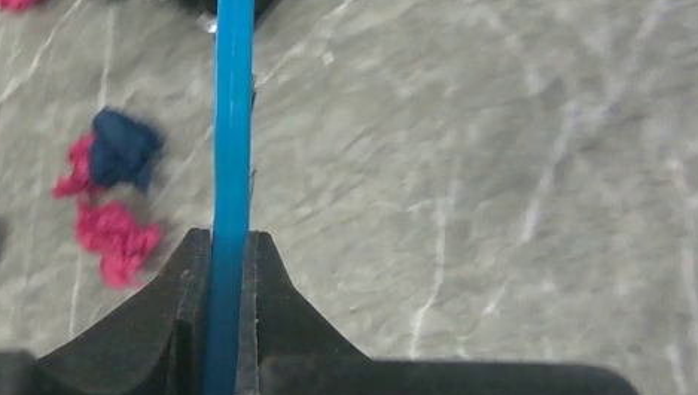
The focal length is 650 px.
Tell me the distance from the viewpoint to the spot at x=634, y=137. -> 37.2 centimeters
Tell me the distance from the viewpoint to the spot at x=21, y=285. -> 41.3 centimeters
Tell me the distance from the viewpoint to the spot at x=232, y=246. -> 12.5 centimeters
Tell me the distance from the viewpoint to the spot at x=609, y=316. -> 36.3 centimeters
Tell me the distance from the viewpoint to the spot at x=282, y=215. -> 39.4 centimeters
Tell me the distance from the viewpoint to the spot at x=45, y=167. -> 42.1 centimeters
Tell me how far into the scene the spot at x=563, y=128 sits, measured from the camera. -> 37.7 centimeters
